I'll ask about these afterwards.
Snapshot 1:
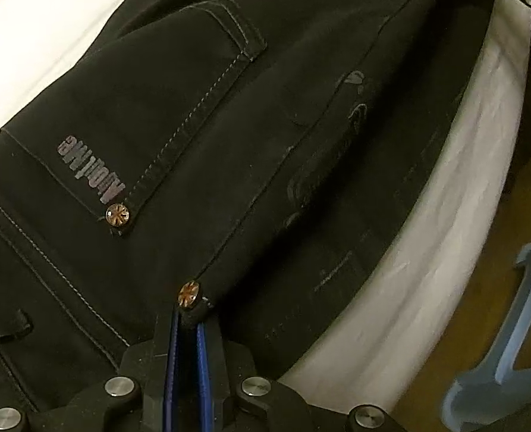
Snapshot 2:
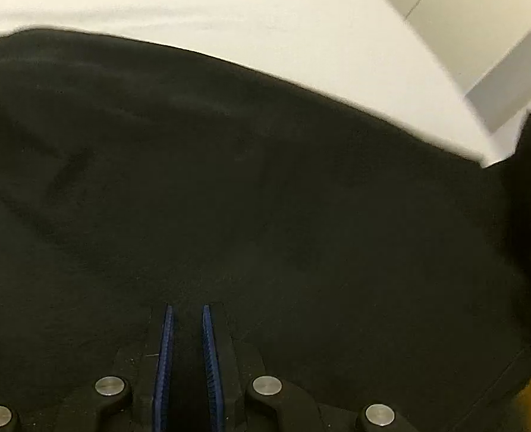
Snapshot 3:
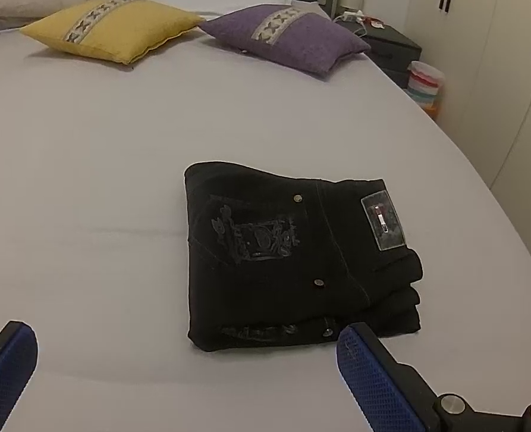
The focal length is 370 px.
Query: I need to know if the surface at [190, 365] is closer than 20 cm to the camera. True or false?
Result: false
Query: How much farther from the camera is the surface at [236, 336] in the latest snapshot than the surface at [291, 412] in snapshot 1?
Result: 19.3 cm
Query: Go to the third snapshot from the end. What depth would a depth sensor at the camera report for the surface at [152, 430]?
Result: about 6.3 cm
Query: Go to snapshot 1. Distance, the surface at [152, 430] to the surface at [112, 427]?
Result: about 0.9 cm
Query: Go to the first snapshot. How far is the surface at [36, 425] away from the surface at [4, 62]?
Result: about 53.6 cm
